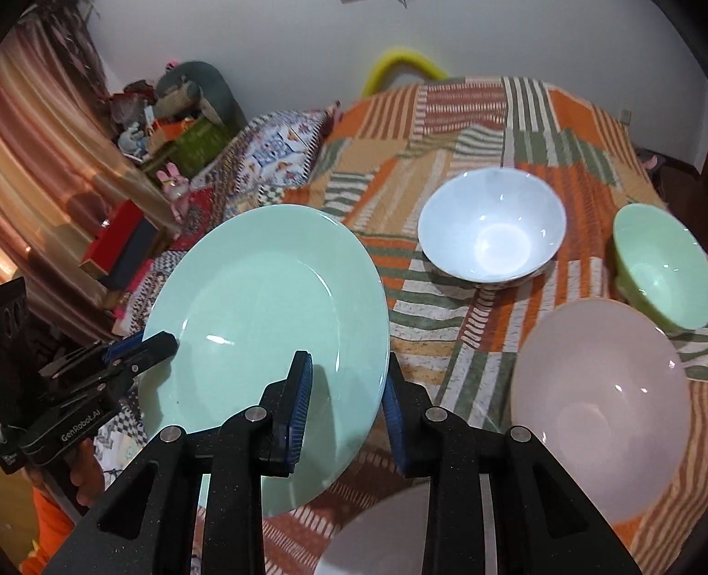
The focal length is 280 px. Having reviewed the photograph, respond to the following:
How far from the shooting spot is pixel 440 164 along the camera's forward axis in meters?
0.374

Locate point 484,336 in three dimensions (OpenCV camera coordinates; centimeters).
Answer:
(10.6, 3.9, 20.8)

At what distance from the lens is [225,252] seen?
177mm

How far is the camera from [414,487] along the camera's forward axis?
14.7 centimetres

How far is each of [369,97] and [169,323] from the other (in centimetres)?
71.2

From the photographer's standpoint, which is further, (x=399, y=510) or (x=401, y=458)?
(x=399, y=510)

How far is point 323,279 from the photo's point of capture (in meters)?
0.148

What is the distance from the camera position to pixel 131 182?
110.4 cm

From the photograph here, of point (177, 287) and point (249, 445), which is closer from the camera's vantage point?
point (249, 445)

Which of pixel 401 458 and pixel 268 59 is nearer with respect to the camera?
pixel 401 458

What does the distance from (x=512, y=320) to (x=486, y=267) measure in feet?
0.227

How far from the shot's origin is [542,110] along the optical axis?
373 millimetres

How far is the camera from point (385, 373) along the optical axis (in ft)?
0.332

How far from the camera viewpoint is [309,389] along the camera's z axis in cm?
10.9

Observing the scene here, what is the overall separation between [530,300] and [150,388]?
0.301 m

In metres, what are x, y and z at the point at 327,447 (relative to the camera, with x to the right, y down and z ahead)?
(-0.010, 0.064, 0.100)

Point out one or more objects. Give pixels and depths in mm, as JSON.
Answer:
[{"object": "bed", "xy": [441, 319], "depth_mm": 245}]

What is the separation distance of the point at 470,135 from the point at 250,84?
1.335 m
